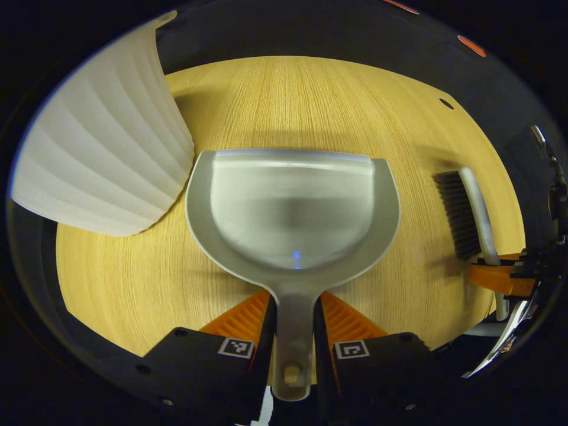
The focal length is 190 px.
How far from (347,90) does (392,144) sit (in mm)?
171

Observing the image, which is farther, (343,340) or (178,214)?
(178,214)

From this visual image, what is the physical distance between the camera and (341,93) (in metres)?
0.289

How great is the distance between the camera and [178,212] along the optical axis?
0.210 metres

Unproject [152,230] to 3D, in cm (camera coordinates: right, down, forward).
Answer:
(-17.1, 2.5, 20.3)

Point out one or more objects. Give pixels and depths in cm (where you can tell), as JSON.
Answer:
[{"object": "broom", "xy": [467, 213]}, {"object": "grey dustpan", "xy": [293, 206]}, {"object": "wooden desktop", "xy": [299, 100], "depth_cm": 27.7}, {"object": "white ribbed garbage bin", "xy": [104, 153]}]

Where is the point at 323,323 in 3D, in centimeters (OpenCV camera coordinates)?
(2.3, 7.4, 9.2)

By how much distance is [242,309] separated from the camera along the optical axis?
4.28 inches

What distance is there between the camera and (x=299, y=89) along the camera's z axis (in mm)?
290

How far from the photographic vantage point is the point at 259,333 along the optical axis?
0.083 m

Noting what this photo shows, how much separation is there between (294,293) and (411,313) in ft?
0.610

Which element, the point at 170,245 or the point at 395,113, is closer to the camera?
the point at 170,245

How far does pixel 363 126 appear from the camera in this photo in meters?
0.258

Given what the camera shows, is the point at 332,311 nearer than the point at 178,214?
Yes

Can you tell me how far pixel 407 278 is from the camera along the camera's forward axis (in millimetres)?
188

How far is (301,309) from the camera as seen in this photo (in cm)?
11.7

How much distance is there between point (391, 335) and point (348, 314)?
39 mm
